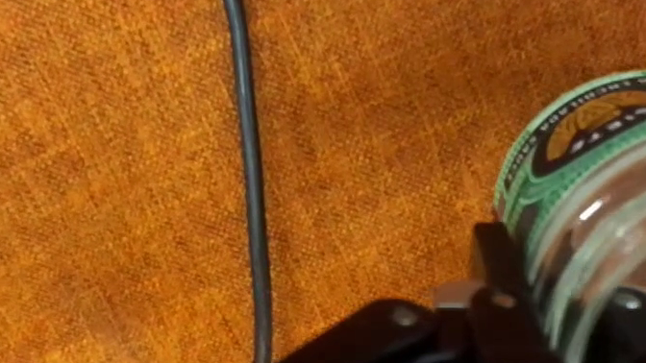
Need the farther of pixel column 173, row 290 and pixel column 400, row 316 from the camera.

Pixel column 173, row 290.

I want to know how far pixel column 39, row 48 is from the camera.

231 millimetres.

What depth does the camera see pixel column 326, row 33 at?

220 millimetres.

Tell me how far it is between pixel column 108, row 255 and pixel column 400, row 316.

152 millimetres.

